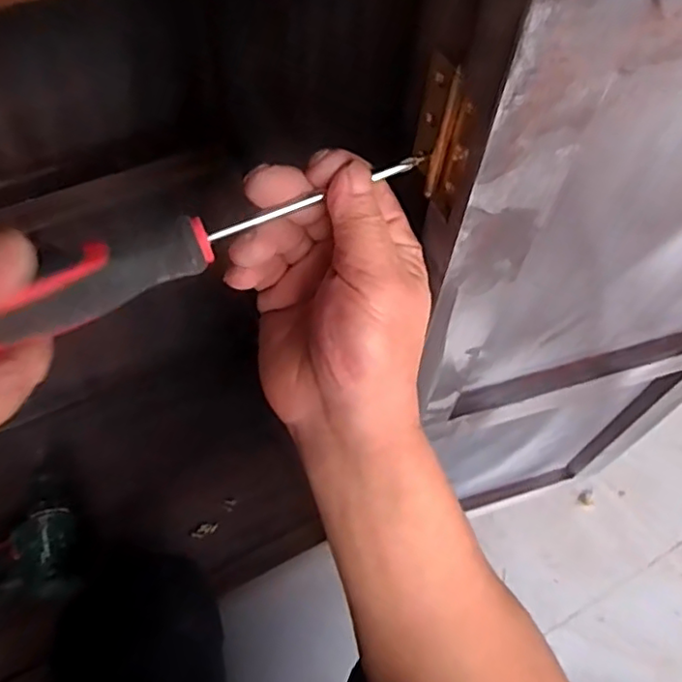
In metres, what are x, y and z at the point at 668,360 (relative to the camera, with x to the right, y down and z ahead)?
(0.269, 0.016, 0.527)

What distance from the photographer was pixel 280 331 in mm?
300

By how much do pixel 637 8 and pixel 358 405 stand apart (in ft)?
0.566

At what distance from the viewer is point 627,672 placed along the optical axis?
2.834ft

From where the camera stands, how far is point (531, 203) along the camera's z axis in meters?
0.273

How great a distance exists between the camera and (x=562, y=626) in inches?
34.96

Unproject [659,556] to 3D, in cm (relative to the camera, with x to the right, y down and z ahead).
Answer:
(46.2, 31.3, 94.2)

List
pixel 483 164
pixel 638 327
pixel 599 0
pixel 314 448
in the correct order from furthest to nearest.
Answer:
pixel 638 327, pixel 314 448, pixel 483 164, pixel 599 0

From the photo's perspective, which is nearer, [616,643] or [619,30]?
[619,30]

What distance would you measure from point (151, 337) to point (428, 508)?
661mm

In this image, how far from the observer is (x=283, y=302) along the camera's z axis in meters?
0.307

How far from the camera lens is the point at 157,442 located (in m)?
0.850

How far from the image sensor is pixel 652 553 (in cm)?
94.3

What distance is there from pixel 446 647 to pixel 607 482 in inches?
31.25

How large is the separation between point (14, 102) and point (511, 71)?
463 mm

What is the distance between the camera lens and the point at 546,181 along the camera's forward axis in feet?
0.865

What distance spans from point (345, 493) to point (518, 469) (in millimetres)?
520

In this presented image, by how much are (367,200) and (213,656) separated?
1.822 feet

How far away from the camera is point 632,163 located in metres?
0.303

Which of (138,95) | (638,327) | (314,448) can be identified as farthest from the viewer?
(138,95)

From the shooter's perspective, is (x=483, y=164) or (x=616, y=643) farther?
(x=616, y=643)

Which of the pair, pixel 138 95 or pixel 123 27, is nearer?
pixel 123 27

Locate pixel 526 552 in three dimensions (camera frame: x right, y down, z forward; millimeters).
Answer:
(269, 306, 935)
